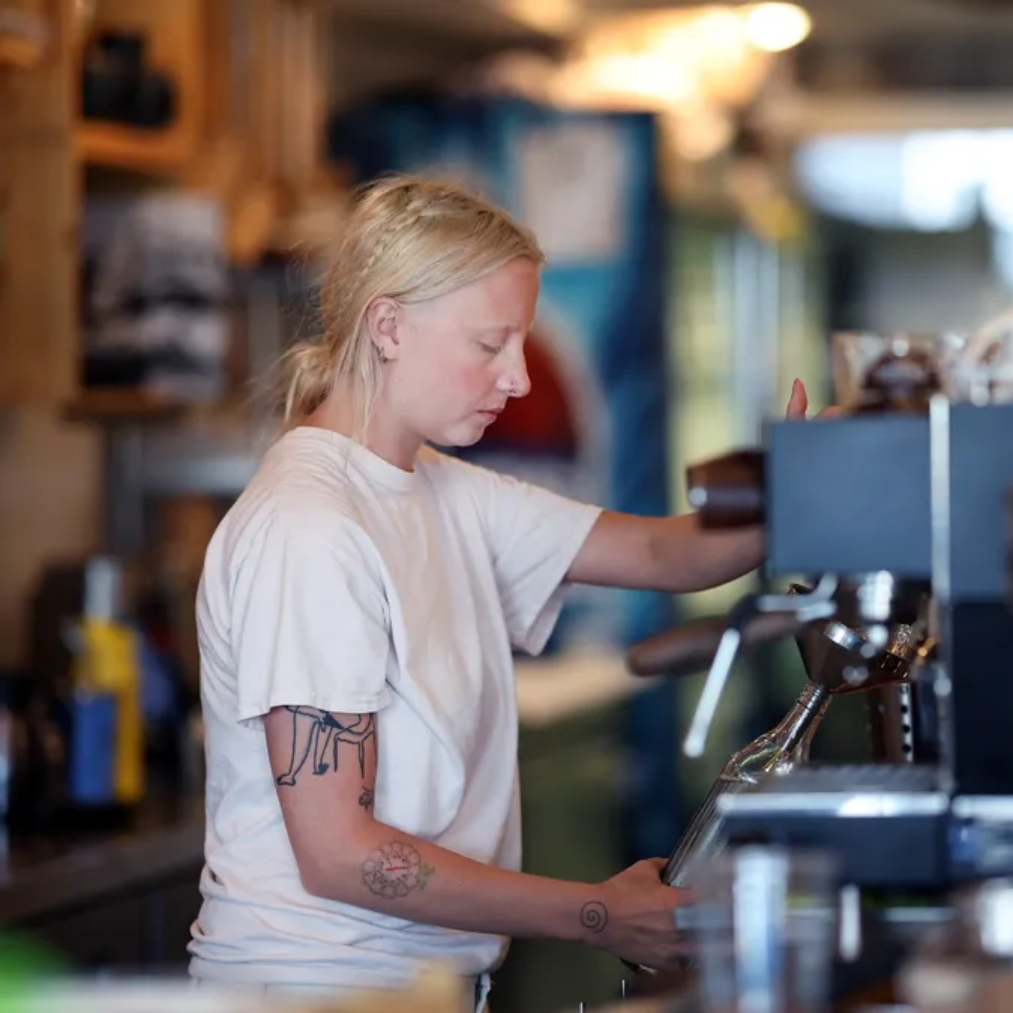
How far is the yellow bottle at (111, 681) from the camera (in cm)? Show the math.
Endpoints: (106, 556), (105, 805)
Physical span ≈ 39.4 cm
Span in pixels = √((106 − 105)² + (805 − 556)²) = 249 px
Focal length ≈ 4230 px
Distance from the camera = focal length × physical span ÷ span in pixels = 4230 × 39.4 ÷ 249 = 669.3 cm
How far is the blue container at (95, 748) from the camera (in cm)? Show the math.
Endpoints: (94, 690), (90, 807)
Physical span ≈ 17.7 cm
Span in pixels = √((94 − 90)² + (807 − 690)²) = 117 px
Distance from the camera = focal length × physical span ÷ span in pixels = 4230 × 17.7 ÷ 117 = 639.9 cm
